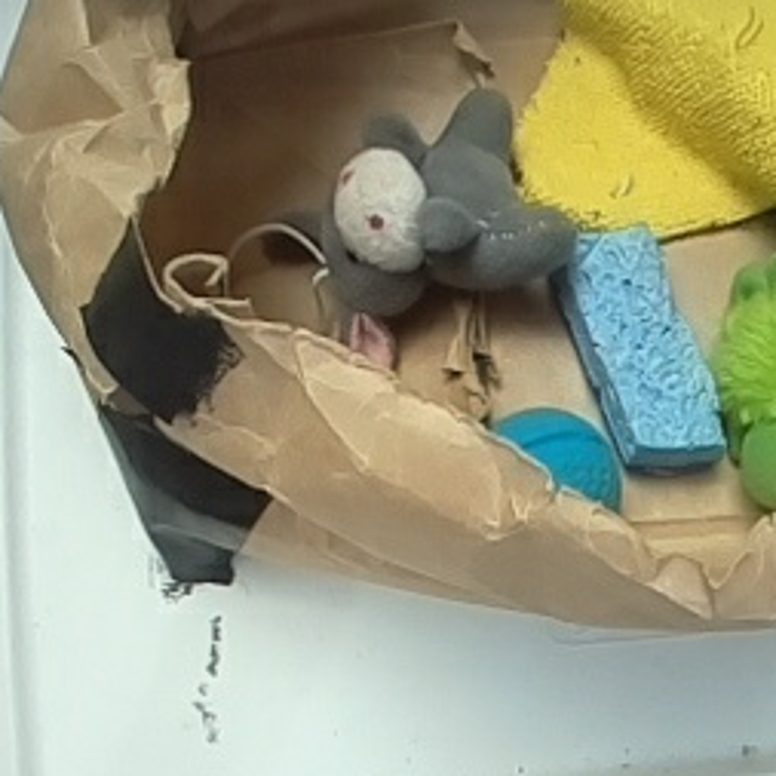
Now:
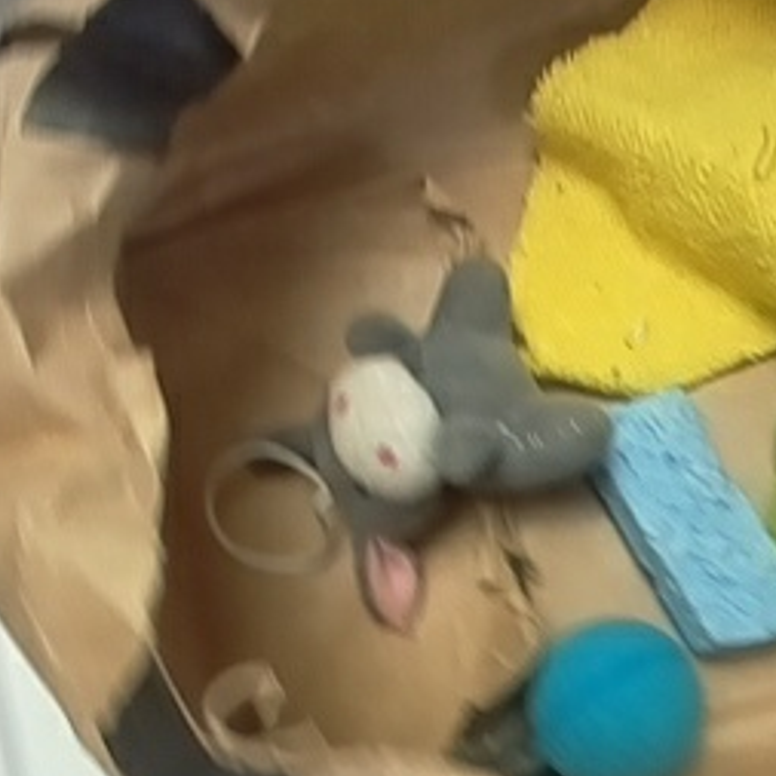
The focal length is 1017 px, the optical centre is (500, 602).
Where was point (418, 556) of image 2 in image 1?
[395, 339]
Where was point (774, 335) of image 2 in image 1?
[743, 207]
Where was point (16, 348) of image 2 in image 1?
[80, 28]
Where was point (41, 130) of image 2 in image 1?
out of view
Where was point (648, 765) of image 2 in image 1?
hidden
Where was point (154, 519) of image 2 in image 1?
[163, 173]
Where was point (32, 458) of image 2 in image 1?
[75, 124]
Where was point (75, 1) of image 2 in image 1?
out of view
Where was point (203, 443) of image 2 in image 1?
[230, 225]
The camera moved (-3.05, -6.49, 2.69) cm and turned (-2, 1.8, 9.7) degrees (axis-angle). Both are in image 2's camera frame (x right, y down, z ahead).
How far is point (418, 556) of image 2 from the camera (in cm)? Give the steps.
Match in image 1: (395, 339)
Lens distortion: small
Corrected for the turn = (395, 339) rotated by (2, -1.8, -9.7) degrees = (315, 324)
Shift in y = 324 - 556 = -232 px
Pixels from centre = 324 - 602 = -278 px
Depth = (focal length · move down - pixels from centre · move ahead) / shift = (1017 · (-6.49) - (-278) · 2.69) / (-232) = (-6600.33 - (-747.82)) / (-232) = -5852.51 / (-232) = 25.2 cm
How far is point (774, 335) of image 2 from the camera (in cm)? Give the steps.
Match in image 1: (743, 207)
Lens distortion: small
Corrected for the turn = (743, 207) rotated by (2, -1.8, -9.7) degrees = (640, 135)
Shift in y = 135 - 335 = -200 px
Pixels from centre = 135 - 602 = -467 px
Depth = (focal length · move down - pixels from centre · move ahead) / shift = (1017 · (-6.49) - (-467) · 2.69) / (-200) = (-6600.33 - (-1256.23)) / (-200) = -5344.1 / (-200) = 26.7 cm
